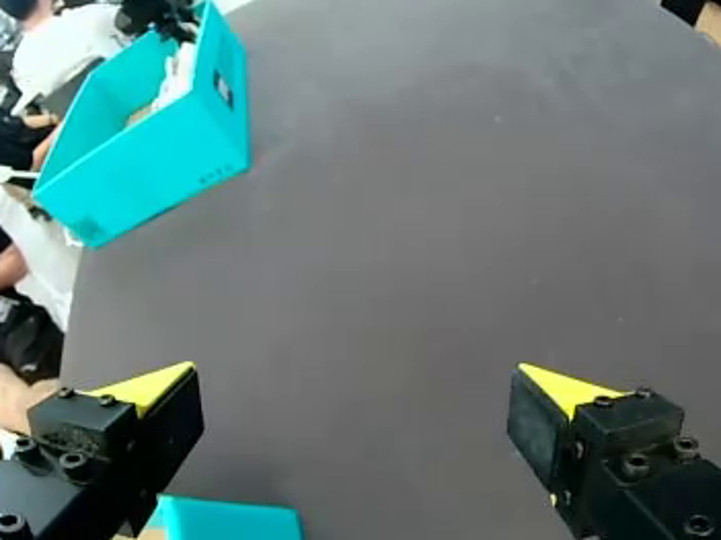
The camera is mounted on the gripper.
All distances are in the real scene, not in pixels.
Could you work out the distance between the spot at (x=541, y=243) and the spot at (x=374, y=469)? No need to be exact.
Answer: 23 centimeters
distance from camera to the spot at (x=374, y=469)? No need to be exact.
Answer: 31 centimeters
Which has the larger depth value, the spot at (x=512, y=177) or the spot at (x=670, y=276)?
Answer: The spot at (x=512, y=177)
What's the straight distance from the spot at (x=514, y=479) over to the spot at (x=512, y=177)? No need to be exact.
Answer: 27 centimeters
